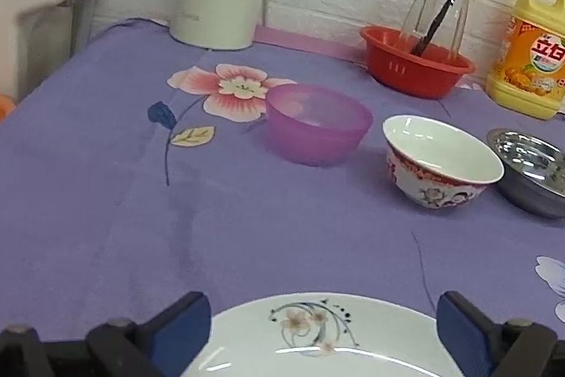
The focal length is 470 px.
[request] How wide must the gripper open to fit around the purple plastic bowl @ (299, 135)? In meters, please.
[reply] 0.095 m
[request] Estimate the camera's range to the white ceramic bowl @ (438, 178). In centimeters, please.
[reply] 35.7 cm
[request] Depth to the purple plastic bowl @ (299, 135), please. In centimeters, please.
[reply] 38.4 cm
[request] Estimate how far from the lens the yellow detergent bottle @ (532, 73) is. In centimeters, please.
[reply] 73.4 cm
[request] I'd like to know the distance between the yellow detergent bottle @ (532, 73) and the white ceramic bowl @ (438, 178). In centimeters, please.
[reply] 48.7 cm
